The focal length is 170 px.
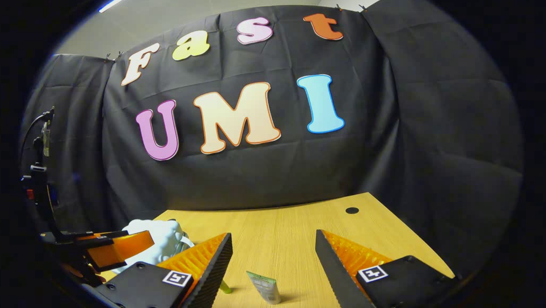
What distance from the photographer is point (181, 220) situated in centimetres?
71.7

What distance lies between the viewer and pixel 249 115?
730 millimetres

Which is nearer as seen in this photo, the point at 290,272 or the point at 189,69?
the point at 290,272

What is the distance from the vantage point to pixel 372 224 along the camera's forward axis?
0.479m

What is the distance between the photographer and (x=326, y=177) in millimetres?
752

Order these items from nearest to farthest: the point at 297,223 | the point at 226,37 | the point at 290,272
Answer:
the point at 290,272
the point at 297,223
the point at 226,37

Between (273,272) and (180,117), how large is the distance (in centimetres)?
82.8

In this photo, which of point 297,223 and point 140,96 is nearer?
point 297,223

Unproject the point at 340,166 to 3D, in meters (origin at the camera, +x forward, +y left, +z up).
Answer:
(0.743, -0.316, -0.062)

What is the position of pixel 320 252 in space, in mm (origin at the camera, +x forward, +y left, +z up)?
(121, -43, -98)

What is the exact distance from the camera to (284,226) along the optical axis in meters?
0.606

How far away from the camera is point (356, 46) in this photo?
0.664 metres

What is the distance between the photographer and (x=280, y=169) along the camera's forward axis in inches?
29.59

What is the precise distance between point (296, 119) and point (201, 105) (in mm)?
454

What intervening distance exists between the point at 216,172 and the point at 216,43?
77.9cm

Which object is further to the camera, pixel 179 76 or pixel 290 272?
pixel 179 76

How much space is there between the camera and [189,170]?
75.7 cm

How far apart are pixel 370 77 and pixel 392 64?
20.6cm

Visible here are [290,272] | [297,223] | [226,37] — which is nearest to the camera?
[290,272]

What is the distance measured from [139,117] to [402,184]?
152.7cm

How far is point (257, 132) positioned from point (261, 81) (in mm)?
275

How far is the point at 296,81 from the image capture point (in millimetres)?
710

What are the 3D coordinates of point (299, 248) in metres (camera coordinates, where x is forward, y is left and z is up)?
(0.458, -0.087, -0.341)
